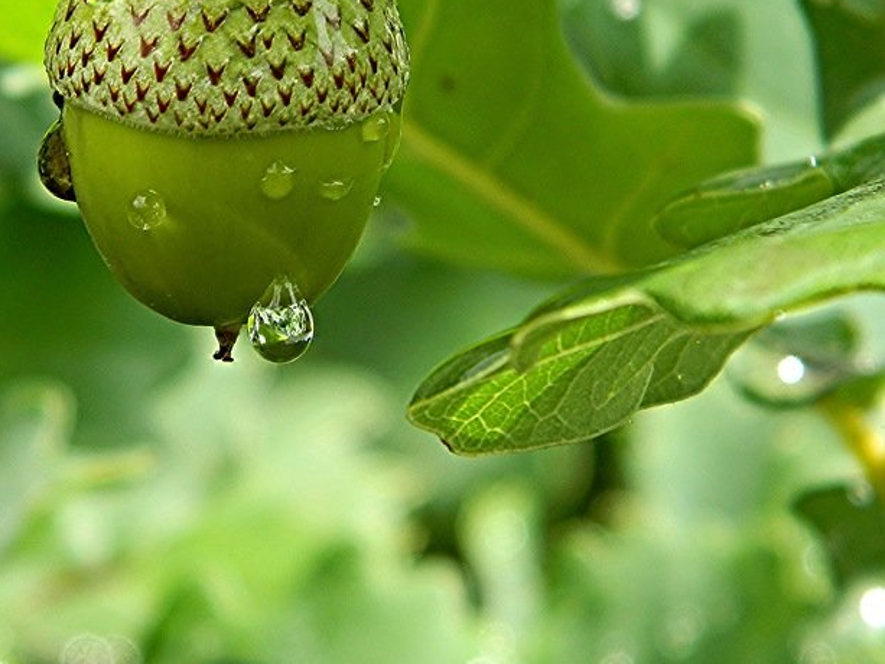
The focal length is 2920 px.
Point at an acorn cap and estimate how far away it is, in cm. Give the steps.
Location: (233, 18)
Edges: (54, 23), (397, 12)
Size in pixels = √((397 - 54)² + (23 - 12)²) = 343 px
Physical size ≈ 1.5 cm
Distance = focal length · physical size / size in pixels = 2920 · 1.5 / 343 = 12.8 cm
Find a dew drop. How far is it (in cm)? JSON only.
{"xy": [280, 324], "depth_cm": 13.6}
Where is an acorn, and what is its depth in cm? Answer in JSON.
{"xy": [225, 103], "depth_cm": 12.9}
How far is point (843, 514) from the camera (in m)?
0.193
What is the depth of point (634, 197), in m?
0.185
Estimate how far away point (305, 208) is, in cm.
13.2
